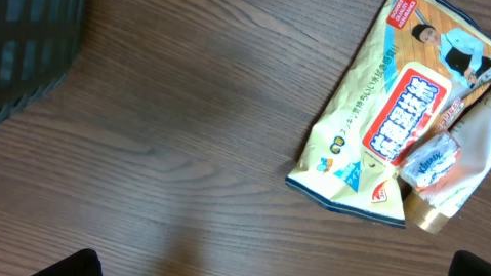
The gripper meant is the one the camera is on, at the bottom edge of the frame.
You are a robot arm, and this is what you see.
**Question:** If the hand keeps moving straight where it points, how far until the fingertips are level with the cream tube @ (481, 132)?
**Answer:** 236 millimetres

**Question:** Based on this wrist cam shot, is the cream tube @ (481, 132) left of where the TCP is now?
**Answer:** No

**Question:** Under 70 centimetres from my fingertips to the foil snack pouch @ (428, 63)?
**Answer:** Yes

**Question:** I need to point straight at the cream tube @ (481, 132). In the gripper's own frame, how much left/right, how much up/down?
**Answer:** Right by 212 millimetres; down by 58 millimetres

